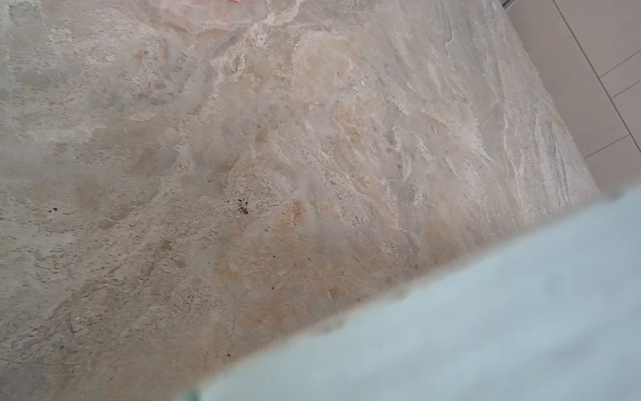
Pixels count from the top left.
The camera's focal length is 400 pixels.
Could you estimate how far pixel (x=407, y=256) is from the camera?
Roughly 34 centimeters
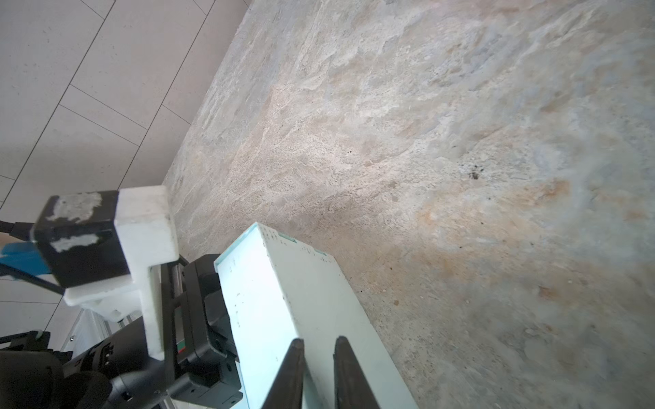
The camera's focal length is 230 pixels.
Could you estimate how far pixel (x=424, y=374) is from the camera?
Roughly 16 centimeters
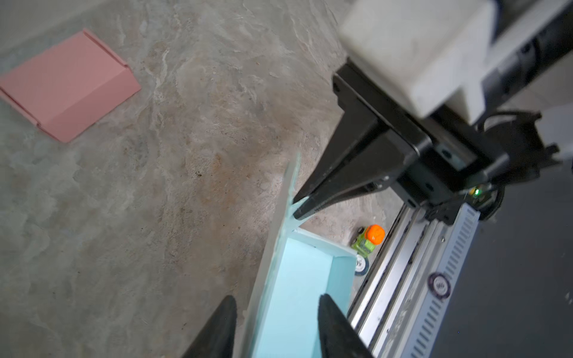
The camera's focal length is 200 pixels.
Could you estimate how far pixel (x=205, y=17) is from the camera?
Roughly 45 centimeters
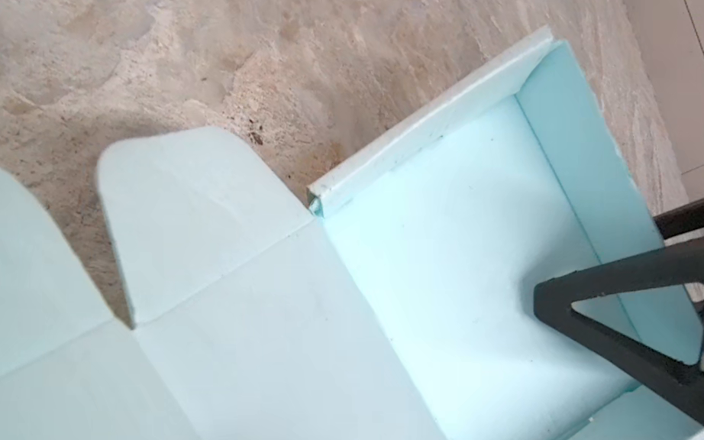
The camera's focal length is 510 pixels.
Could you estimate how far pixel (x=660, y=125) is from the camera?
Roughly 65 centimeters
